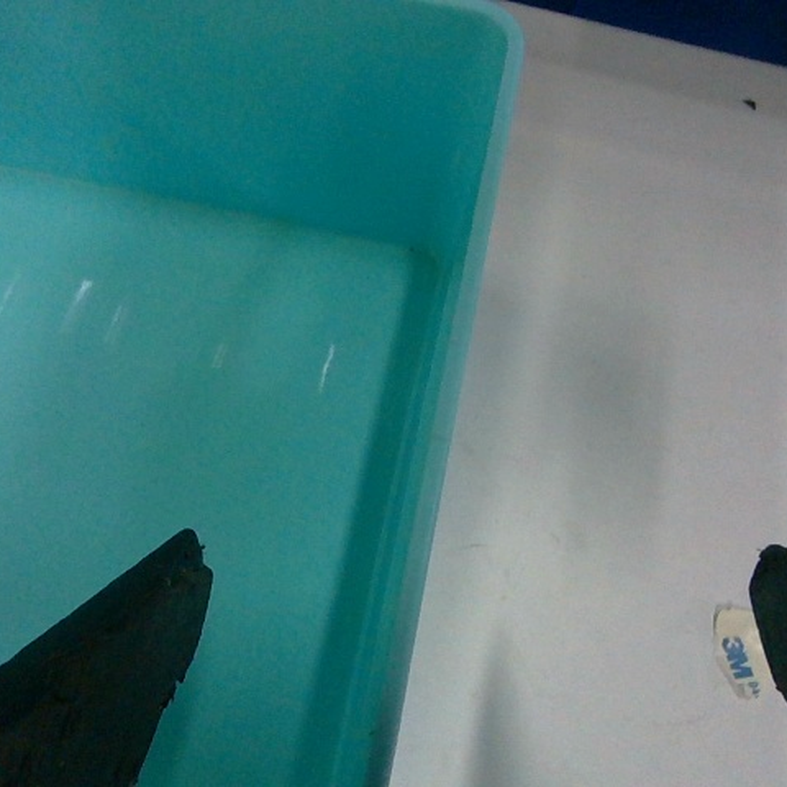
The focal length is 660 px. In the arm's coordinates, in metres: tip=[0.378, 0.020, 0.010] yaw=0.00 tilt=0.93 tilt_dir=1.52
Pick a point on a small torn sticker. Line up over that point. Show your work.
Small torn sticker: at (738, 643)
Spot straight below the gripper: (426, 620)
Error right in the picture ≈ 0.100 m
Error up in the picture ≈ -0.004 m
Picture right, in the arm's axes = (cos(yaw), sin(yaw)) = (cos(0.00), sin(0.00)) = (1.000, 0.000)
Picture up, in the arm's axes = (-sin(yaw), cos(yaw)) = (0.000, 1.000)
Move = error right × picture right + error up × picture up = 0.100 × (1.000, 0.000) + (-0.004) × (0.000, 1.000) = (0.100, -0.004) m
Target = tip + move = (0.378, 0.020) + (0.100, -0.004) = (0.478, 0.016) m
Length of the move = √(0.100² + (-0.004)²) = 0.100 m
Lined up before the move (within 0.02 m)? 0.100 ≥ 0.02, so no
